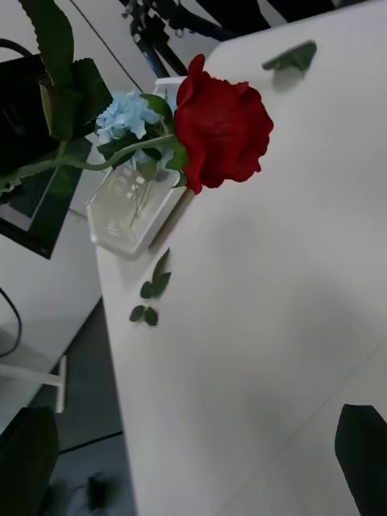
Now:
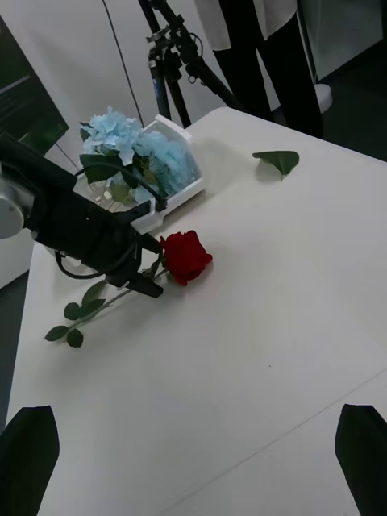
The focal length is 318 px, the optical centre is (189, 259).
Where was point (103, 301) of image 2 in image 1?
[169, 274]
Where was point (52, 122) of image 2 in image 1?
[76, 144]
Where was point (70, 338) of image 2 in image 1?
[147, 317]
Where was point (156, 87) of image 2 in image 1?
[148, 60]
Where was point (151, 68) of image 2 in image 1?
[138, 43]
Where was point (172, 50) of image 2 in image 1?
[150, 14]
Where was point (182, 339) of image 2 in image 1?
[251, 276]
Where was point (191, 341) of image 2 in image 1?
[261, 275]
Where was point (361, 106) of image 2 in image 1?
out of view
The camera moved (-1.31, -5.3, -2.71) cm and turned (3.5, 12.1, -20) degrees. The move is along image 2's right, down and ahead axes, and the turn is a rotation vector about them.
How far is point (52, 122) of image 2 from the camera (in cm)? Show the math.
Match in image 1: (76, 144)
Lens distortion: small
With the camera's turn undone = (76, 144) rotated by (-3.5, -12.1, 20) degrees = (47, 111)
Shift in y = 111 - 122 = -11 px
Pixels from centre = 111 - 259 = -148 px
Depth = (focal length * move down - pixels from centre * move ahead) / shift = (318 * (-5.3) - (-148) * (-2.71)) / (-11) = (-1685.4 - 401.08) / (-11) = -2086.48 / (-11) = 189.7 cm
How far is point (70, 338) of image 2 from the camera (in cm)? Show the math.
Match in image 1: (147, 317)
Lens distortion: small
With the camera's turn undone = (147, 317) rotated by (-3.5, -12.1, 20) degrees = (53, 310)
Shift in y = 310 - 338 = -28 px
Pixels from centre = 310 - 259 = 51 px
Depth = (focal length * move down - pixels from centre * move ahead) / shift = (318 * (-5.3) - 51 * (-2.71)) / (-28) = (-1685.4 - (-138.21)) / (-28) = -1547.19 / (-28) = 55.3 cm
